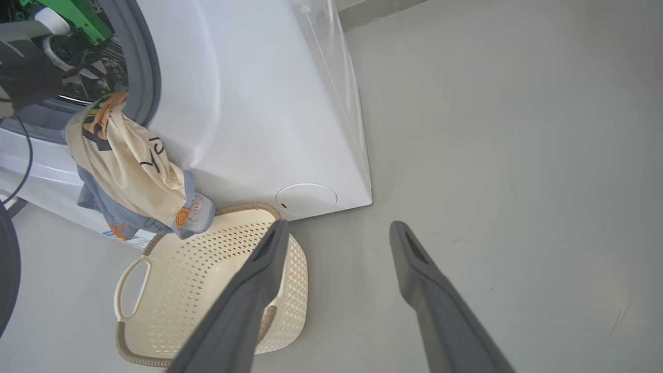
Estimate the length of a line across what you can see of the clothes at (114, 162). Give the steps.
Real size ≈ 19.8 cm
Edge pixels: (77, 114), (169, 233)
Size in the image = √((169 − 77)² + (233 − 114)²) = 150 px
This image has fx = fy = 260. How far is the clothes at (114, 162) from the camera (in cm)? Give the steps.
Depth = focal length × real size / size in the image = 260 × 19.8 / 150 = 34.3 cm
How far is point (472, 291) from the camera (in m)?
0.349
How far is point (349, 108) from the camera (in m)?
0.377
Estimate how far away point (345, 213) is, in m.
0.484
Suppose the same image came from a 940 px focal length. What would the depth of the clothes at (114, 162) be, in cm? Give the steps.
Depth = focal length × real size / size in the image = 940 × 19.8 / 150 = 124.1 cm
